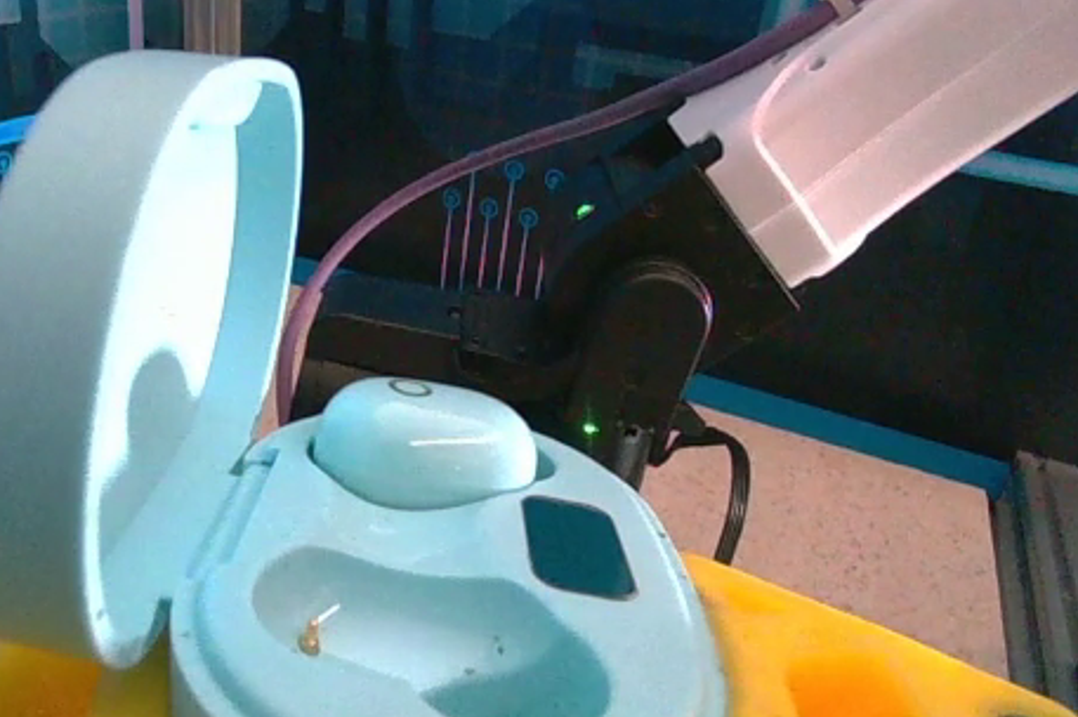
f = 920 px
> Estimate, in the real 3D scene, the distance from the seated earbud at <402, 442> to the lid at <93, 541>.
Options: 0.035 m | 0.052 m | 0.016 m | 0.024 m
0.035 m
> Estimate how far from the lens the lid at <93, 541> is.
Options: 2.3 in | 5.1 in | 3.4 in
2.3 in
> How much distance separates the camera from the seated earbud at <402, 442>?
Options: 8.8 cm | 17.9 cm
8.8 cm
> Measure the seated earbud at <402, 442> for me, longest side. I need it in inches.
0.9 in.
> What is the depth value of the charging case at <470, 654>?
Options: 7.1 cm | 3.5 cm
7.1 cm
